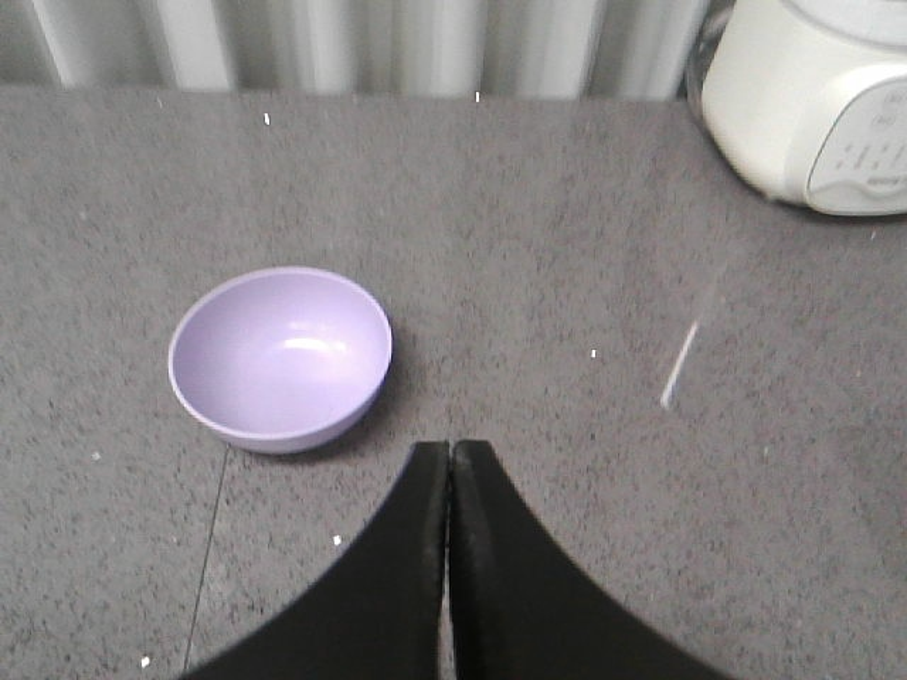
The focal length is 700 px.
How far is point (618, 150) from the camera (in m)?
0.689
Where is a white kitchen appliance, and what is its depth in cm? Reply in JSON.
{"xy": [804, 85], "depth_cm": 54.7}
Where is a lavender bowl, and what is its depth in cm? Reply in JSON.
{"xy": [278, 360], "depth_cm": 48.1}
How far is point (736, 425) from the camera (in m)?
0.478
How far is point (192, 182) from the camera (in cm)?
62.4
